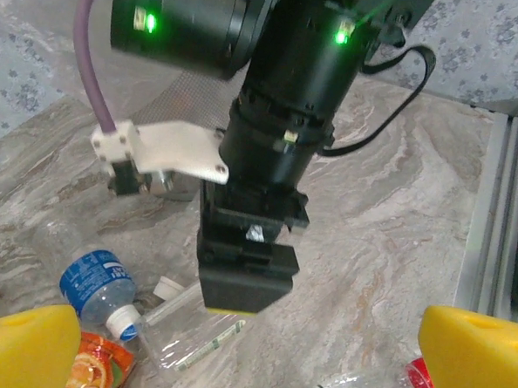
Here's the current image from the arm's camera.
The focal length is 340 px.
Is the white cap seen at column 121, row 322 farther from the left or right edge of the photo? right
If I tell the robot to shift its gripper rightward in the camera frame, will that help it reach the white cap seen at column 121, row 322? no
